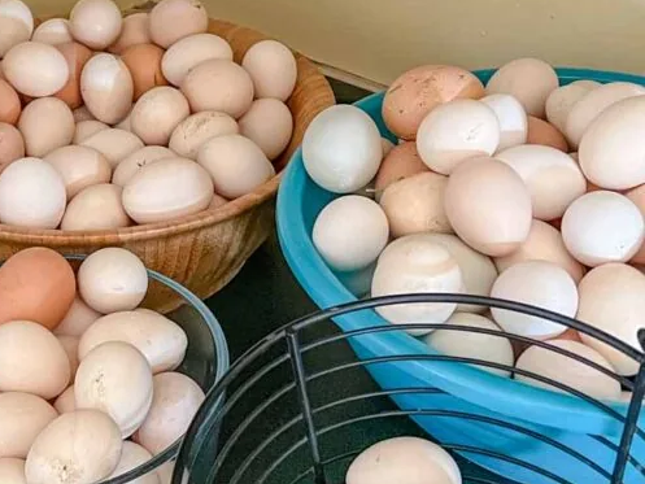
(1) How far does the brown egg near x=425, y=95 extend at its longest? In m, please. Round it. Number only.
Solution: 0.06
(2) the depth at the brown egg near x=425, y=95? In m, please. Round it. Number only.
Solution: 0.95
